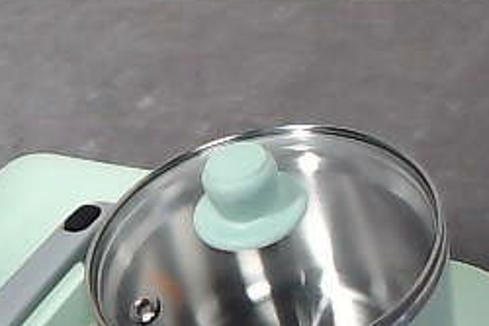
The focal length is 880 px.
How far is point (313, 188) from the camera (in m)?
0.395
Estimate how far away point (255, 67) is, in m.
0.771
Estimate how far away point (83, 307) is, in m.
0.456
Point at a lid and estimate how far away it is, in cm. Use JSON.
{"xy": [272, 252], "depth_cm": 37.0}
